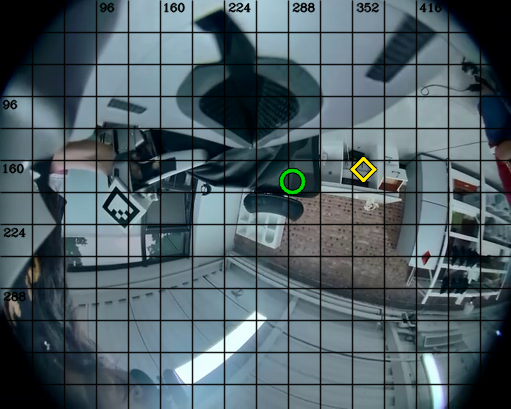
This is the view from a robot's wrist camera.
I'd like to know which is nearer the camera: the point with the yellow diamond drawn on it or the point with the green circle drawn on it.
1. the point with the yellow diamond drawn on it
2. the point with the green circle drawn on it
2
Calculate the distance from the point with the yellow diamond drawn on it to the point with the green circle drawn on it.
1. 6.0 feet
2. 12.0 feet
1
